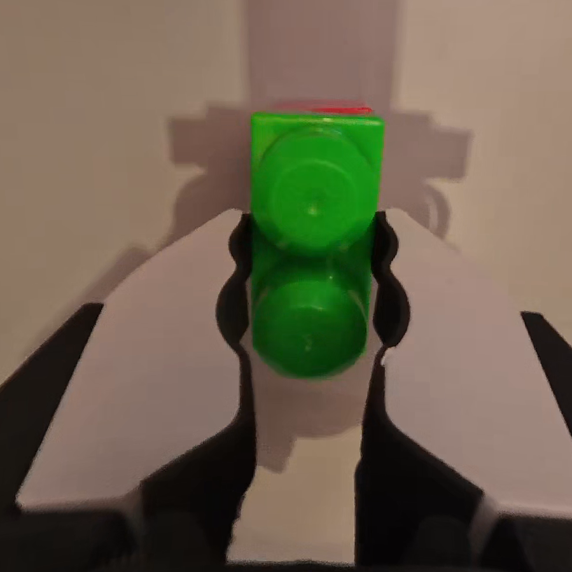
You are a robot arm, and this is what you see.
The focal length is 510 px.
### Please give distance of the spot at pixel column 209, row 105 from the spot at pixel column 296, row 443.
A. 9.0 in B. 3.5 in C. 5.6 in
C

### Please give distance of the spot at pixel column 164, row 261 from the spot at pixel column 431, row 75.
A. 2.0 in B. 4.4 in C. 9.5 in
B

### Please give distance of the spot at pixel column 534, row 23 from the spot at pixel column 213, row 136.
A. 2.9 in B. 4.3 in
B

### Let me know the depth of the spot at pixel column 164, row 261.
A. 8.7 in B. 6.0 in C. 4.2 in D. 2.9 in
C

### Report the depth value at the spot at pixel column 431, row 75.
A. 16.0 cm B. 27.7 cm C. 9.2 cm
A

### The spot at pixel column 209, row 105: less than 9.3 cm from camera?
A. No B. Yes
A

